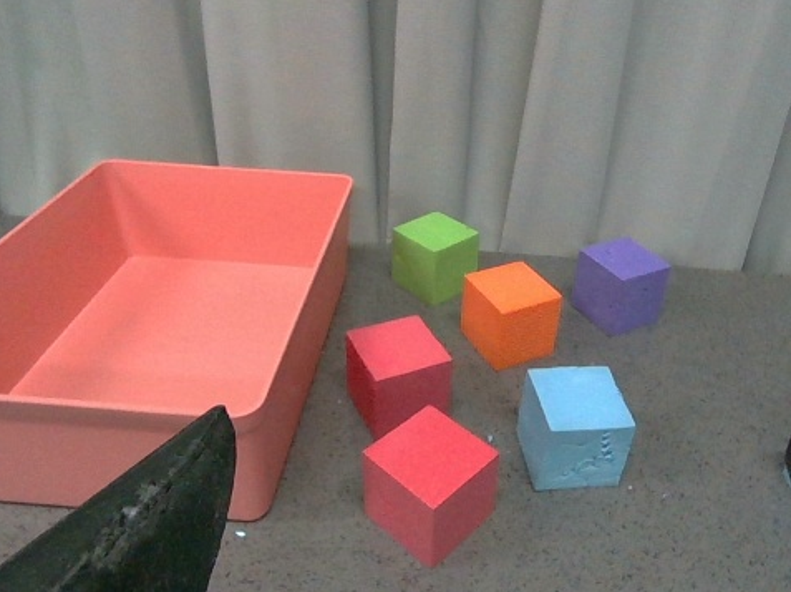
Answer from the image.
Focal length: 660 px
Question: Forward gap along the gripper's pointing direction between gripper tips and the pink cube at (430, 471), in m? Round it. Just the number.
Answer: 0.21

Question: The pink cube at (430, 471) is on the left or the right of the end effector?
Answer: left

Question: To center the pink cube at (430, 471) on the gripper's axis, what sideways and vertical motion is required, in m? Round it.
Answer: 0.02 to the left, 0.21 down

